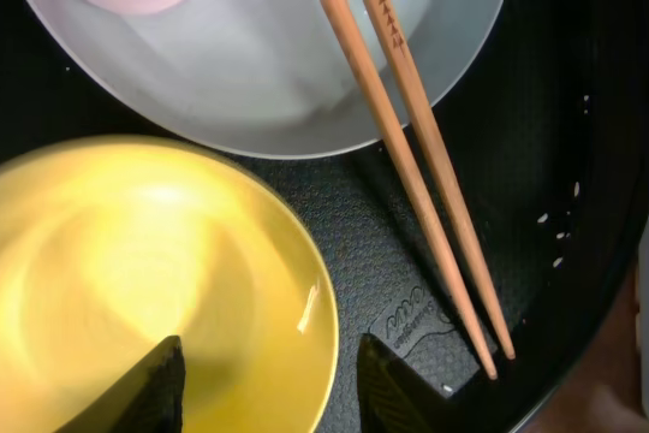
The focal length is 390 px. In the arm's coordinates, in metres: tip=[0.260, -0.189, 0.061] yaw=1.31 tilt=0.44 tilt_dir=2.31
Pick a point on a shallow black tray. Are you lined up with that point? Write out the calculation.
Shallow black tray: pixel (546, 112)
Spot straight below the gripper: (232, 288)
Gap right in the picture ≈ 0.157 m
Gap up in the picture ≈ 0.078 m
Picture right, in the arm's axes = (cos(yaw), sin(yaw)) = (cos(1.31), sin(1.31)) = (0.258, 0.966)
Picture up, in the arm's axes = (-sin(yaw), cos(yaw)) = (-0.966, 0.258)
Move = gap right × picture right + gap up × picture up = 0.157 × (0.258, 0.966) + 0.078 × (-0.966, 0.258) = (-0.035, 0.172) m
New position = tip + move = (0.260, -0.189) + (-0.035, 0.172) = (0.225, -0.017) m
Distance to move = √((-0.035)² + 0.172²) = 0.176 m
Lined up (within 0.02 m)? 0.176 ≥ 0.02, so no
